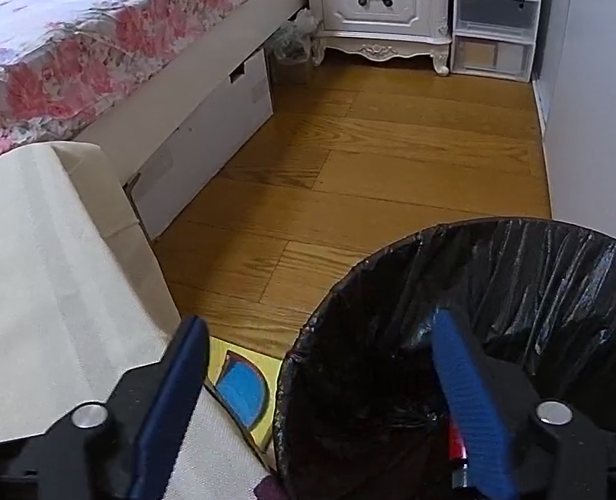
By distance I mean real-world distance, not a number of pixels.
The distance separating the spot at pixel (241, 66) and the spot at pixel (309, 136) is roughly 298 millimetres.
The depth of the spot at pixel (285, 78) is 1590 millimetres.
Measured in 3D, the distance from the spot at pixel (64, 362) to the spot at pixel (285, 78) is 1567 millimetres.
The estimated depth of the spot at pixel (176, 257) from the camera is 1104 millimetres.
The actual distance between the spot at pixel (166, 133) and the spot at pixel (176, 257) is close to 296 millimetres.
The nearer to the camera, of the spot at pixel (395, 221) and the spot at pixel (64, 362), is the spot at pixel (64, 362).
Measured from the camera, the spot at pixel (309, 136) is 1401 millimetres away.
